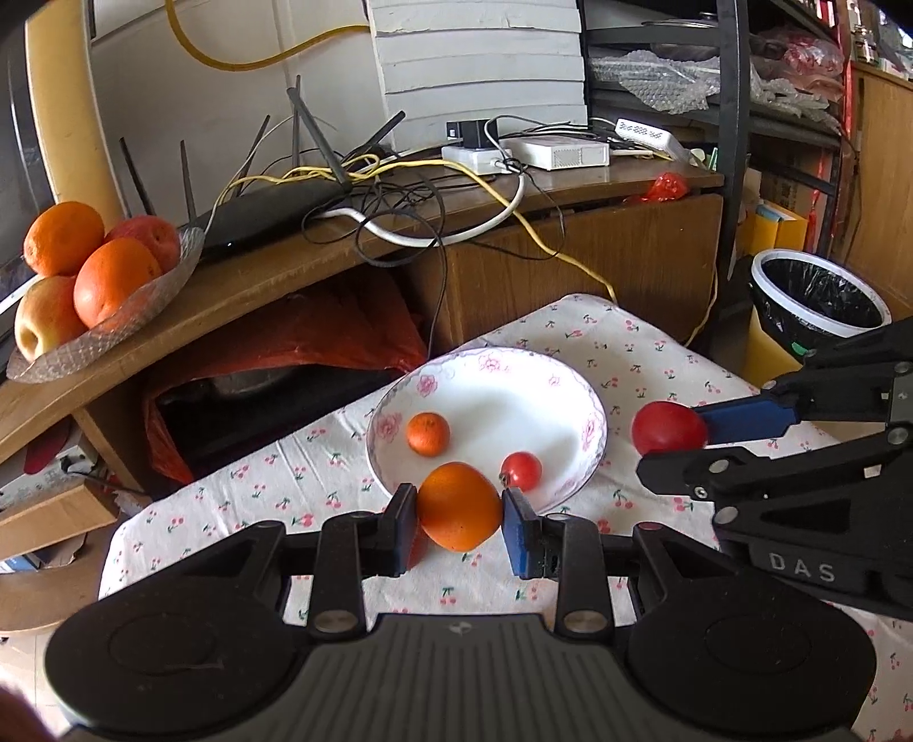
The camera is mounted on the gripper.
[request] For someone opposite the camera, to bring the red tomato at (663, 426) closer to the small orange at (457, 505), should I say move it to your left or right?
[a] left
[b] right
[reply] b
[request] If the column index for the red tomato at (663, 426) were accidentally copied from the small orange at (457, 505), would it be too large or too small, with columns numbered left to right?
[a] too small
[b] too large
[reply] a
